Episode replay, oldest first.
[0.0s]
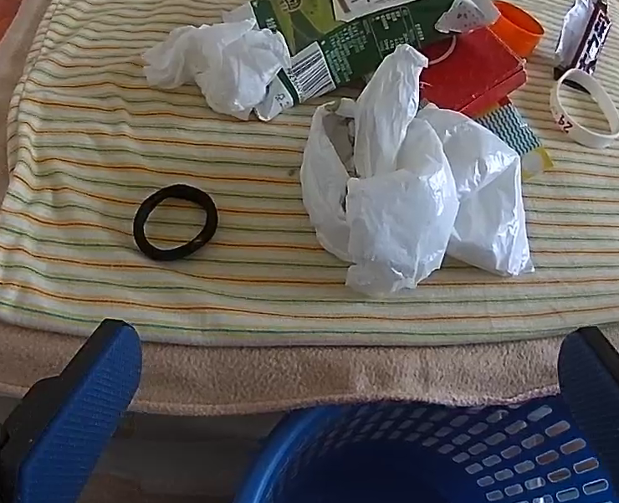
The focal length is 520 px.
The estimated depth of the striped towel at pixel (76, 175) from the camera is 0.234 metres.
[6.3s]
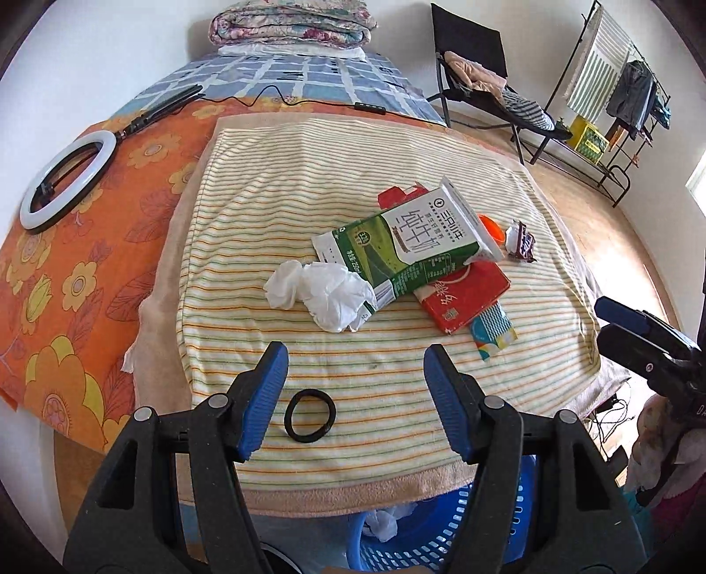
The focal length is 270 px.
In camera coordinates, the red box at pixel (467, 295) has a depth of 0.223 metres.
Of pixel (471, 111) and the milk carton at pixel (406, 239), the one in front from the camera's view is the milk carton at pixel (406, 239).
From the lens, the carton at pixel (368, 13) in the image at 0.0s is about 0.247 metres away.
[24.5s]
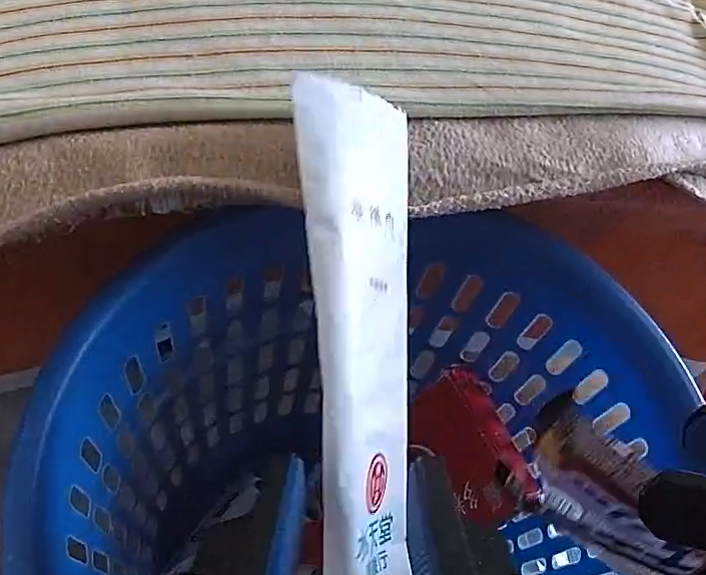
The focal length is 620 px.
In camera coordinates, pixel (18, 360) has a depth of 0.252 metres.
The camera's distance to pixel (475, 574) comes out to 0.082 metres.
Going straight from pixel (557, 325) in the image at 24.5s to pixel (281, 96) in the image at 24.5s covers 0.157 metres.
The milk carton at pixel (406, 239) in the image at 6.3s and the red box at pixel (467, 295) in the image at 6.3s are 0.074 metres apart.
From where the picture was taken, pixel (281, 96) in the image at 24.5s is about 0.164 metres away.
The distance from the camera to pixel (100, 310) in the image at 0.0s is 0.202 metres.
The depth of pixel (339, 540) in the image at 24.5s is 0.097 metres.
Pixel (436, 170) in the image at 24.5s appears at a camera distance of 0.176 metres.
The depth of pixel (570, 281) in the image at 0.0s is 0.248 metres.
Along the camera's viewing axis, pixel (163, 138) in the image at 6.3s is 0.344 metres out.
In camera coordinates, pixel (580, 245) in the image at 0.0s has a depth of 0.262 metres.
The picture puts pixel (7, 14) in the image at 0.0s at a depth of 0.308 metres.
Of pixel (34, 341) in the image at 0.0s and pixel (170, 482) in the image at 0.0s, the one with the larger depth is pixel (170, 482) in the image at 0.0s.
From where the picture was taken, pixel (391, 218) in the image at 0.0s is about 0.199 metres away.
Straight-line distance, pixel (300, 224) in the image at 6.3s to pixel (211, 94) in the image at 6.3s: 0.582 metres.
